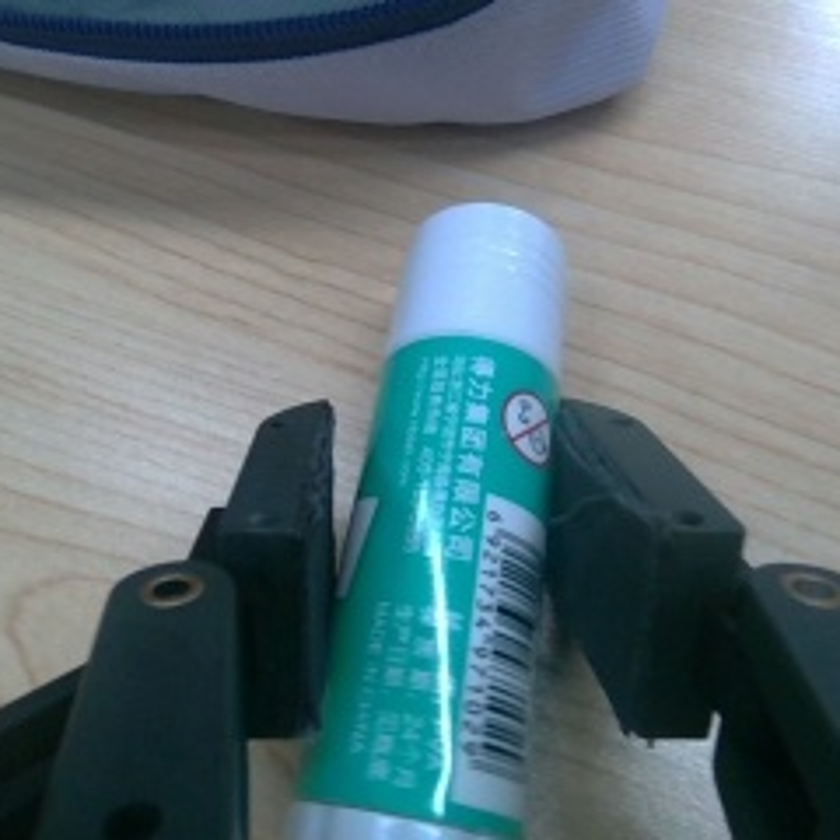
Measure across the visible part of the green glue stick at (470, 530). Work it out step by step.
Real span ~ 2.1 cm
Opposite edges: (355, 519), (543, 537)
Span in the image = sqrt((543 - 355)**2 + (537 - 519)**2) = 189 px
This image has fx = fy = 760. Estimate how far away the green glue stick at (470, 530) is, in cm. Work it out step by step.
Distance from the camera = focal length * real span / span in the image = 760 * 2.1 / 189 = 8.4 cm
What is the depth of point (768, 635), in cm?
6.2
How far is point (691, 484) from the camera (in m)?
0.07
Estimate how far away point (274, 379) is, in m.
0.13
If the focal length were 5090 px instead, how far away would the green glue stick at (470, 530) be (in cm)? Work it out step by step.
Distance from the camera = focal length * real span / span in the image = 5090 * 2.1 / 189 = 56.6 cm
